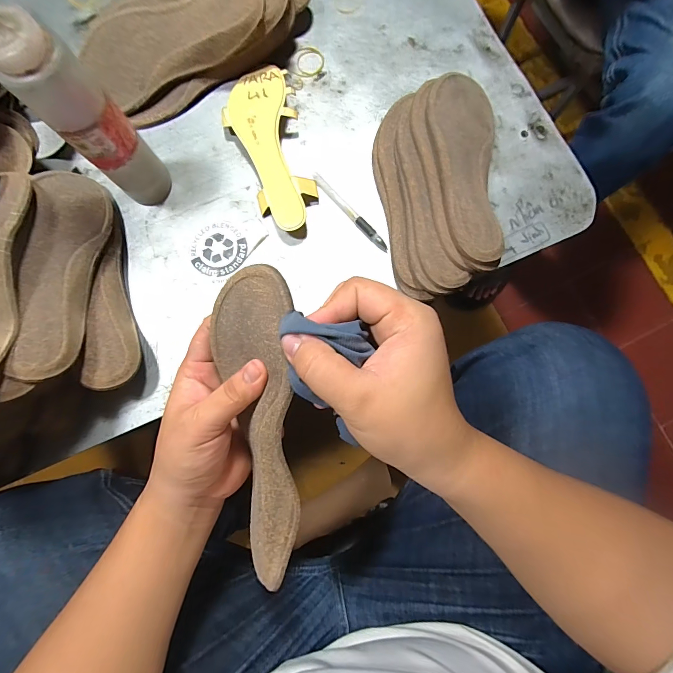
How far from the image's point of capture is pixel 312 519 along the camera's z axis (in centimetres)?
67.7

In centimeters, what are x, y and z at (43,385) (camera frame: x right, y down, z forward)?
(-28.8, 4.8, 33.9)

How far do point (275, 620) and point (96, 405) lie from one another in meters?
0.307

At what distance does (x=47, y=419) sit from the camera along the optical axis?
36.2cm

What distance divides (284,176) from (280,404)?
298mm

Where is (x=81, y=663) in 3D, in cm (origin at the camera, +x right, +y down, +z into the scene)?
(-17.8, 22.8, 24.0)

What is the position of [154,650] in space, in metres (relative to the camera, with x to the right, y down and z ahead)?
(-0.141, 0.243, 0.266)

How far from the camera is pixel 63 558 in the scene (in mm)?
319

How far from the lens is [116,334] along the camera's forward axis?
1.227ft

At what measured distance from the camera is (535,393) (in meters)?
0.321

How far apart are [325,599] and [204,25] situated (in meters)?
0.670

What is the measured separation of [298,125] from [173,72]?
0.160m

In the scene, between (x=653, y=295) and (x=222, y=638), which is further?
(x=653, y=295)

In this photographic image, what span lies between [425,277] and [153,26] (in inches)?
17.03

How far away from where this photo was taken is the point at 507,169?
42.9 cm

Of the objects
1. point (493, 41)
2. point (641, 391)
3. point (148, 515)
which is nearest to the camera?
point (148, 515)

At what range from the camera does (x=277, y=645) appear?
0.352 m

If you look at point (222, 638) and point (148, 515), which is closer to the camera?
point (148, 515)

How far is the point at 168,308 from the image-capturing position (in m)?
0.414

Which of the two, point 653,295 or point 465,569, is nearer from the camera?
point 465,569

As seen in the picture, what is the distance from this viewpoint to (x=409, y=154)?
399 millimetres

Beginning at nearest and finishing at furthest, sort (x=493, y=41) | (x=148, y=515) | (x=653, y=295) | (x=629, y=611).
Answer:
(x=629, y=611)
(x=148, y=515)
(x=493, y=41)
(x=653, y=295)

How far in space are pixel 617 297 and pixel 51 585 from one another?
3.746 feet
